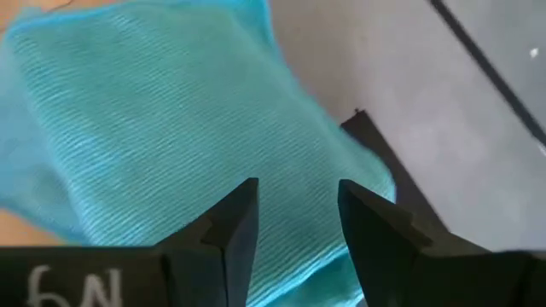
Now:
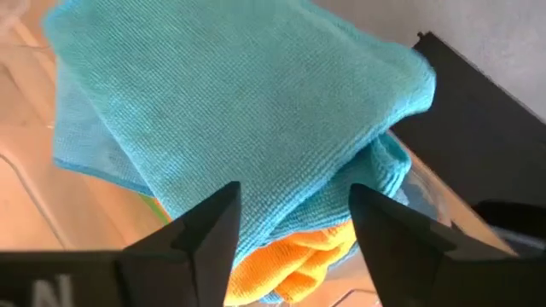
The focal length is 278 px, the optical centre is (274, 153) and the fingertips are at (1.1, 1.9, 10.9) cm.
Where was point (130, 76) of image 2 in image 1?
[108, 121]
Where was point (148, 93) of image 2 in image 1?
[125, 145]
